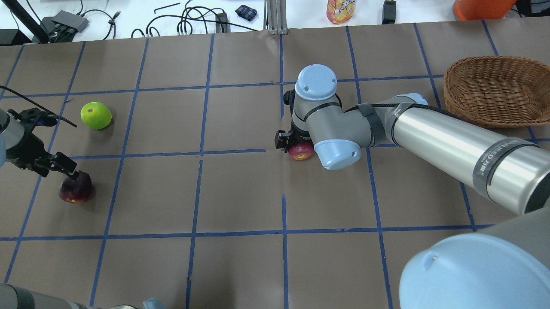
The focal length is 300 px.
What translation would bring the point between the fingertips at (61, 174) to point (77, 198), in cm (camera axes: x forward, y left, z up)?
1.4, -3.3, -6.5
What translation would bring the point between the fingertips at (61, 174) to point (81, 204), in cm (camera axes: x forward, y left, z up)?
4.4, -2.4, -8.5
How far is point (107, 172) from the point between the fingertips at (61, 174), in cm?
11.3
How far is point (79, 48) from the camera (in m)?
1.096
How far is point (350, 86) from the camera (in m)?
0.960
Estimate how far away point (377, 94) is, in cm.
94.6
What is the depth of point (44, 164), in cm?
72.0
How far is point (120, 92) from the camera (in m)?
1.003
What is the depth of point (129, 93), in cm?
99.9
